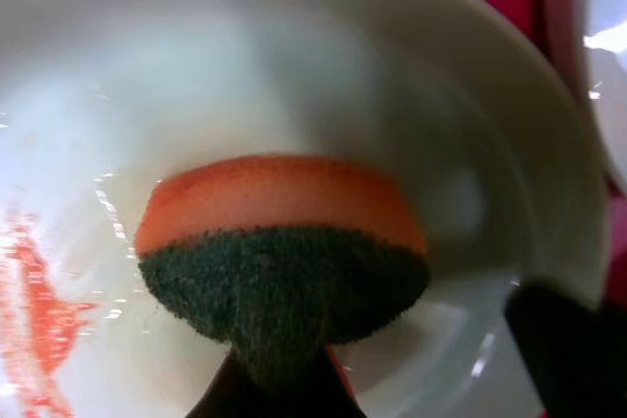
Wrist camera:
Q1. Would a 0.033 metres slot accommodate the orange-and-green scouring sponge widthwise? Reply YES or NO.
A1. NO

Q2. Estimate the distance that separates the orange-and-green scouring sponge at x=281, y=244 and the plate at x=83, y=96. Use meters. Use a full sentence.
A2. The real-world distance between the orange-and-green scouring sponge at x=281, y=244 and the plate at x=83, y=96 is approximately 0.053 metres.

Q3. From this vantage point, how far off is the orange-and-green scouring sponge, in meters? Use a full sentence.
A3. The range from the camera to the orange-and-green scouring sponge is 0.071 metres.

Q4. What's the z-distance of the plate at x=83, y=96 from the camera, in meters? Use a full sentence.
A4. The distance from the camera to the plate at x=83, y=96 is 0.081 metres.

